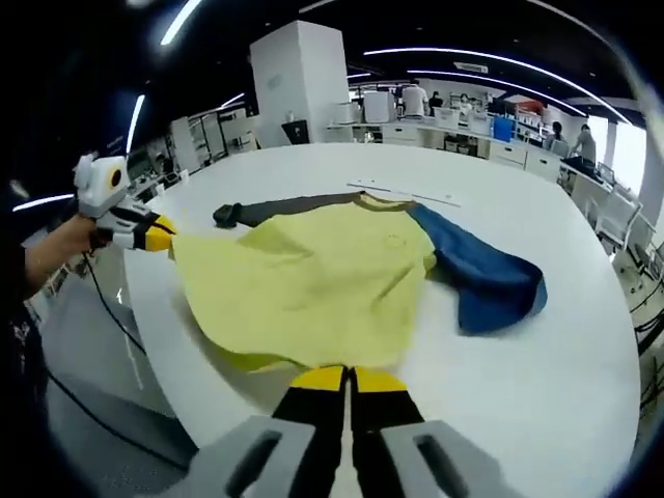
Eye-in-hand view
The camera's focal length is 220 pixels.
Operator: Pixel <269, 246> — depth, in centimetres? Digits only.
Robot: 30.6
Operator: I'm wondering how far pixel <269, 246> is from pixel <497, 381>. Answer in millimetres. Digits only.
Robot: 331
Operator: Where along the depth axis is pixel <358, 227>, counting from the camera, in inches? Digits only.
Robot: 14.1
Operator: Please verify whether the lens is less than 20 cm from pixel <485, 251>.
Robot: No.
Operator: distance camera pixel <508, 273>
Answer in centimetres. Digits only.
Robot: 23.9
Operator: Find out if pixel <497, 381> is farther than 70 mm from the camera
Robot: Yes.
